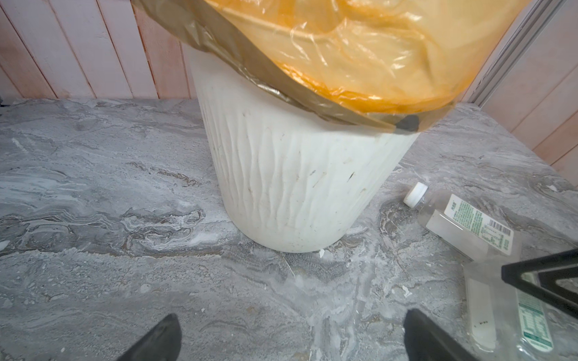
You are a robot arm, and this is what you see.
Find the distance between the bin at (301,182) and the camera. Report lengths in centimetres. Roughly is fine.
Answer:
about 19 cm
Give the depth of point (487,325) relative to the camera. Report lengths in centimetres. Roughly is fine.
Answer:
about 27 cm
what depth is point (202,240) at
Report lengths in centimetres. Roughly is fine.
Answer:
about 30 cm
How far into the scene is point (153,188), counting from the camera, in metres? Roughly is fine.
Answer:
about 0.34 m
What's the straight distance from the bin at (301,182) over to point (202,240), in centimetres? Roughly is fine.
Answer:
about 18 cm
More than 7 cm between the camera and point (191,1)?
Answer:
yes
